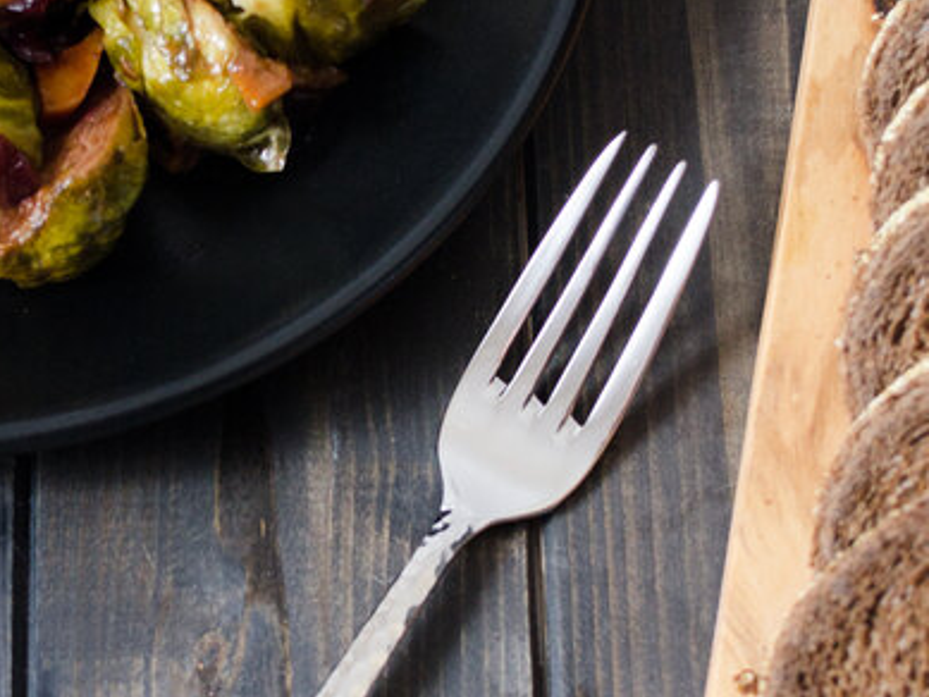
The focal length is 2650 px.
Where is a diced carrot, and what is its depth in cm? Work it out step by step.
Location: (68, 77)
Endpoints: (44, 115), (99, 32)
Size in pixels = sqrt((99 - 44)^2 + (115 - 32)^2) = 100 px
Actual size ≈ 1.6 cm
Depth = focal length * actual size / size in pixels = 2650 * 1.6 / 100 = 42.4 cm
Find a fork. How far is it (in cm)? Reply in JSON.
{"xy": [483, 485], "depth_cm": 44.1}
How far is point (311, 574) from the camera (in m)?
0.446
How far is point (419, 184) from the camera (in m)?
0.435
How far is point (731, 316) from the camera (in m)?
0.456
